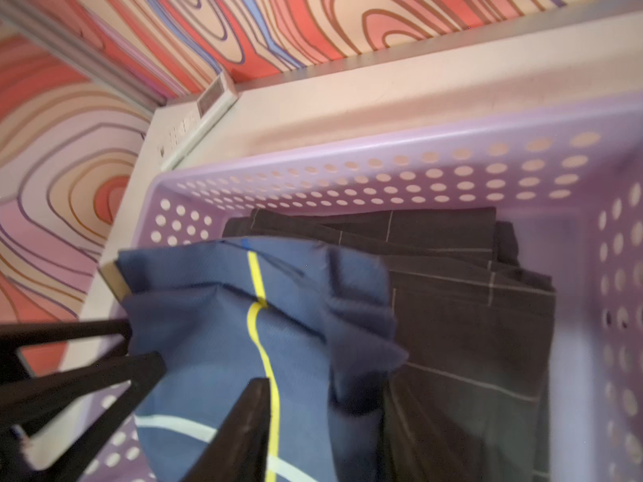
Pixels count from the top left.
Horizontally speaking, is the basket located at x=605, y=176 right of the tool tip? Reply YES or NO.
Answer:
YES.
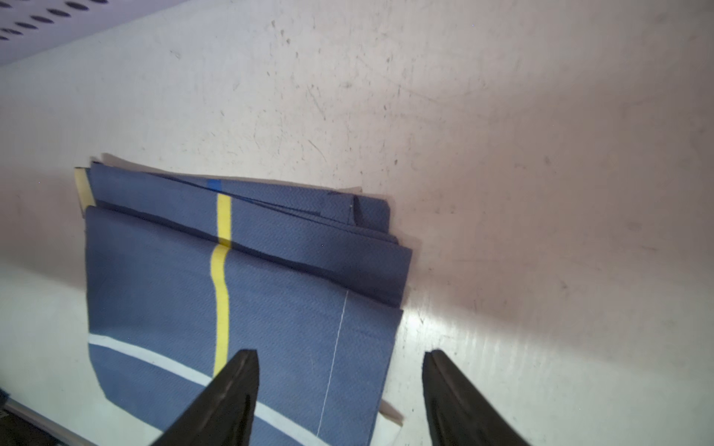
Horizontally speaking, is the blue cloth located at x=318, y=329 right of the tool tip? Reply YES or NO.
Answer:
NO.
